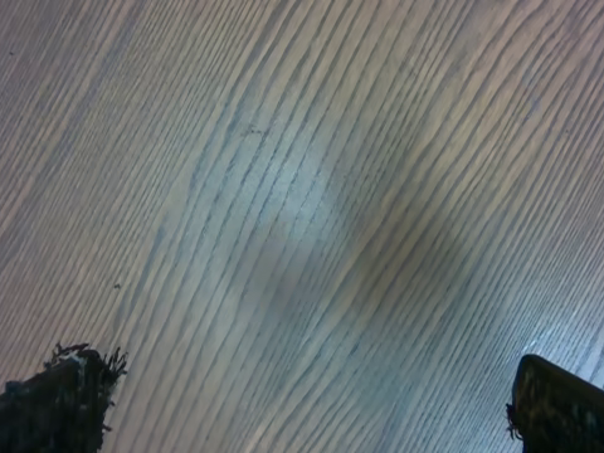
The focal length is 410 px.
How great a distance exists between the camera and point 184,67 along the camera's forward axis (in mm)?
271

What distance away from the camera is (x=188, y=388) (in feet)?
0.91

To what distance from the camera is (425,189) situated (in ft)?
0.85

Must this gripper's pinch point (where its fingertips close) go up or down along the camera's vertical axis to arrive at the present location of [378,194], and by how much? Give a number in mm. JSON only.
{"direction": "up", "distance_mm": 55}

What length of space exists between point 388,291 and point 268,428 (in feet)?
0.40

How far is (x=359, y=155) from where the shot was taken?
26.3cm

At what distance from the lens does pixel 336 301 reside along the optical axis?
267mm

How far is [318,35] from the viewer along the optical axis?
0.864ft

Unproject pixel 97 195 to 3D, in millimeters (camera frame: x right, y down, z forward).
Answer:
(-137, -21, 278)

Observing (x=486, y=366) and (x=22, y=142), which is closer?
(x=486, y=366)

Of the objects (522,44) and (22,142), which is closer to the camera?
(522,44)

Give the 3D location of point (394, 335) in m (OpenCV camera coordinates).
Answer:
(0.061, 0.071, 0.264)

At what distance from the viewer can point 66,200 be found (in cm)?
27.9

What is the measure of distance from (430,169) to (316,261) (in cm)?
9.5

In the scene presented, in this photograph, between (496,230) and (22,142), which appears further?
(22,142)

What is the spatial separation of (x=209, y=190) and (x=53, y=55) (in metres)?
0.14

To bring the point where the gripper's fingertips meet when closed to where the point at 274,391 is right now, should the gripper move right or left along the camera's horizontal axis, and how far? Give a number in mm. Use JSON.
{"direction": "left", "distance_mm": 21}

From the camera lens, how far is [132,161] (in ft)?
0.90

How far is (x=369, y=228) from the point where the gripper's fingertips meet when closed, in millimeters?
177

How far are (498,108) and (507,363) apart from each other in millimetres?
164

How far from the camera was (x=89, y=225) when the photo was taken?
0.914ft

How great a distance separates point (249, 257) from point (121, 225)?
3.51 inches

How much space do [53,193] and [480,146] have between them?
284 mm

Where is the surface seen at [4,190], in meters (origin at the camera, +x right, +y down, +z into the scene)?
(-0.202, -0.024, 0.283)

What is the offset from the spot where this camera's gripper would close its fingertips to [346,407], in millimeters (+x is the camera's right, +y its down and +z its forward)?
(26, 85, 173)
